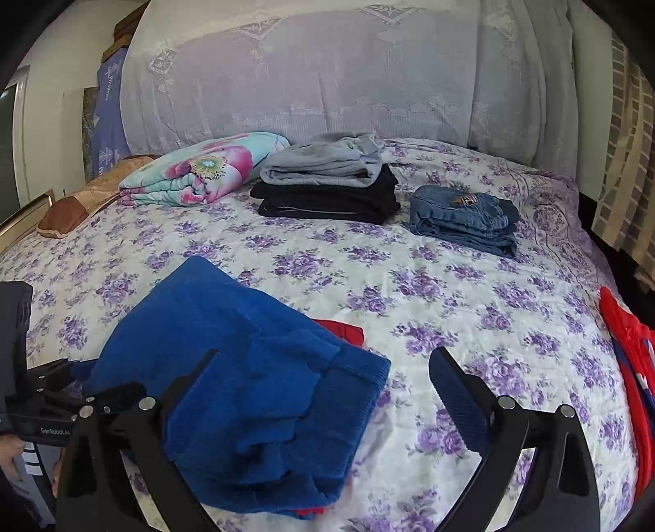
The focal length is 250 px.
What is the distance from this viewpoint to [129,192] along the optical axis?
0.558m

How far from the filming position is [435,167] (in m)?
0.592

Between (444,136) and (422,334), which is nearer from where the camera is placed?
(422,334)

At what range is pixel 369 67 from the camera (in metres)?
0.562

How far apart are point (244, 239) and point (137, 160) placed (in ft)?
2.721

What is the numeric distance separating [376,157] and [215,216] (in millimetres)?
341

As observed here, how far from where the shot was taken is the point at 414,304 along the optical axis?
28.2 cm

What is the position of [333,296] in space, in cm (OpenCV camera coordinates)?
(0.5, 1.9, 28.3)

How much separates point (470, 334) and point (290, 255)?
0.258 metres

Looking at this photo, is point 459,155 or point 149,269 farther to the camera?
point 459,155

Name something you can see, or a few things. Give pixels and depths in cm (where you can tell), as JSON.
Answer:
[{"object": "lace-covered headboard", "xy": [328, 74]}, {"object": "folded floral blanket", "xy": [205, 172], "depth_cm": 47.2}, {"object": "red garment", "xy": [631, 368]}]

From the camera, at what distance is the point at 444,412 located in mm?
168

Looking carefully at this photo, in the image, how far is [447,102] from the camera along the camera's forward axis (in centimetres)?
54.1

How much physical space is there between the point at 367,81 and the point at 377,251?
0.610 metres

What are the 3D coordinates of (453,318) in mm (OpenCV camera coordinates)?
(141, 44, 261)

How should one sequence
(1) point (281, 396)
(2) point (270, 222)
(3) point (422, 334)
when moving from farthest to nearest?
(2) point (270, 222), (3) point (422, 334), (1) point (281, 396)

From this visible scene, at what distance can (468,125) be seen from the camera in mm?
564

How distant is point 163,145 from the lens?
2.758 feet
